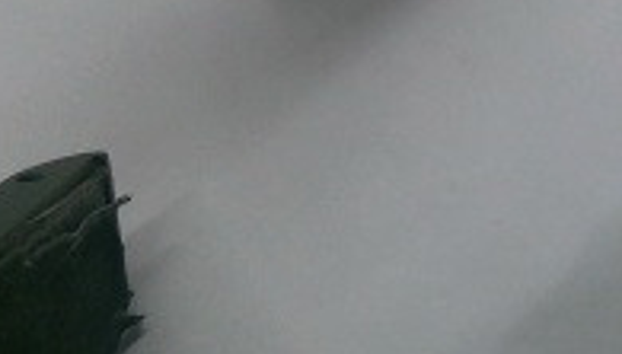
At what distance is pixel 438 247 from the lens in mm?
102

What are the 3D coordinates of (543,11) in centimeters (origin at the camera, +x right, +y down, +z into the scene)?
(4.2, -3.0, 12.2)

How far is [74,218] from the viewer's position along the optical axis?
0.265 ft

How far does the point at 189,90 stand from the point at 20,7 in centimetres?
3.5

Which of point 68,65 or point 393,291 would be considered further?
point 68,65

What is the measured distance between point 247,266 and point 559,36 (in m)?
0.067

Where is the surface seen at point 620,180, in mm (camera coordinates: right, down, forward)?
(49, 0, 106)

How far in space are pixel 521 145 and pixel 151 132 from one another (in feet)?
0.195

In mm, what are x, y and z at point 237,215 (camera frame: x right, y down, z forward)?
(-11, 6, 106)

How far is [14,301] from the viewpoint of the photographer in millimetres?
70

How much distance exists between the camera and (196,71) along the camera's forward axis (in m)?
0.119

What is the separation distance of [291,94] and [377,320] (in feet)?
0.134

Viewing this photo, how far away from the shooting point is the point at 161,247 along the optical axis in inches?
4.12

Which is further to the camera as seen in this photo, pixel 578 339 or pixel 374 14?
pixel 374 14

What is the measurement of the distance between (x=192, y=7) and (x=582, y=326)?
3.30 inches

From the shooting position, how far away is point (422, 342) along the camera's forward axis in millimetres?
96

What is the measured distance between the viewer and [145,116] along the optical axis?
115mm

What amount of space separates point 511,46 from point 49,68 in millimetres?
78

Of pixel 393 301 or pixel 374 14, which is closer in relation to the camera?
pixel 393 301

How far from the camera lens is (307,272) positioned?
0.102 m

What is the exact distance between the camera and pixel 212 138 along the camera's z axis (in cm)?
11.3
